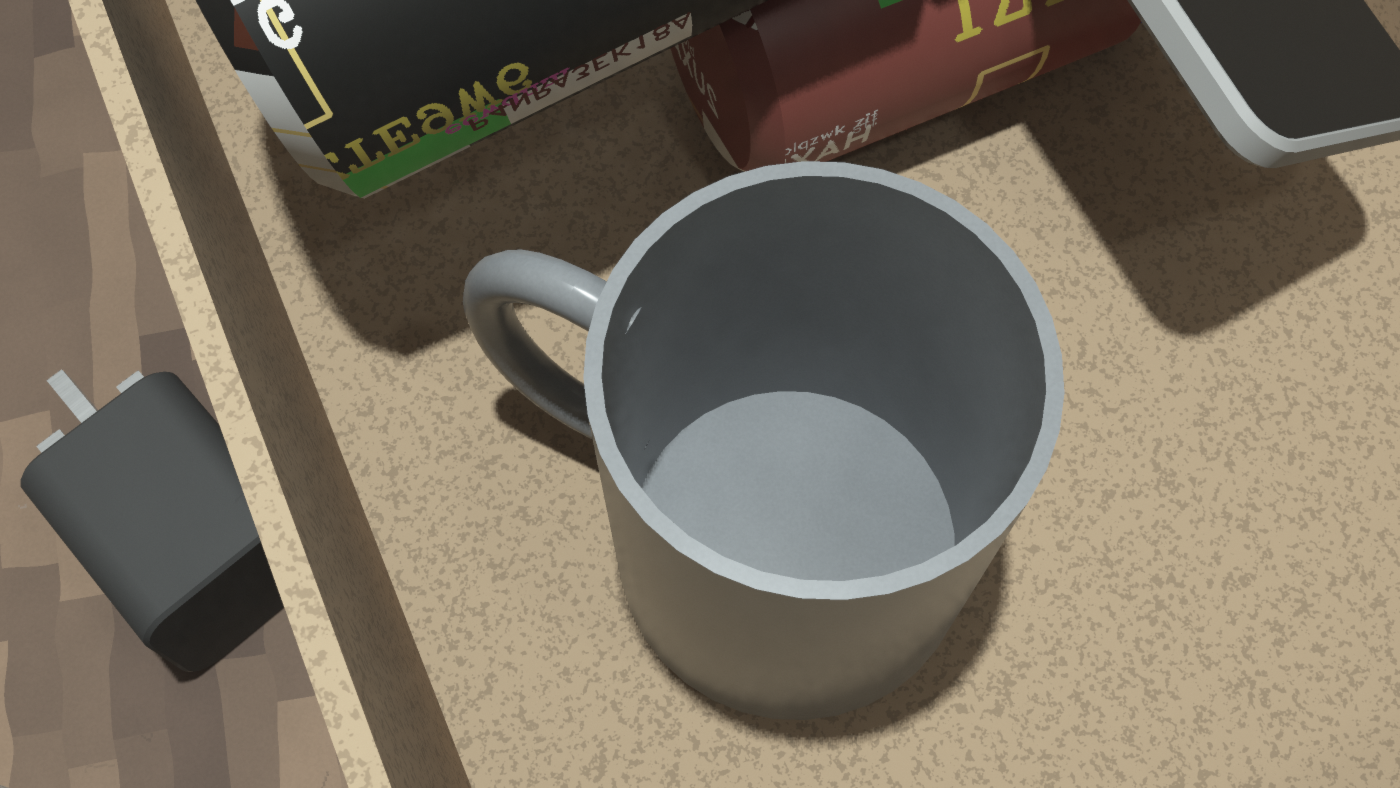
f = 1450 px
How far is the surface at <1384, 771> from where the picture was taken in mm? No need to be exact.
=> 313 mm
Give me the range from the camera to the mug at pixel <797, 422>. (in mm) No need to be exact.
=> 341 mm
How much distance separates the camera from the surface at <594, 675> in mm? No need to be exact.
=> 322 mm
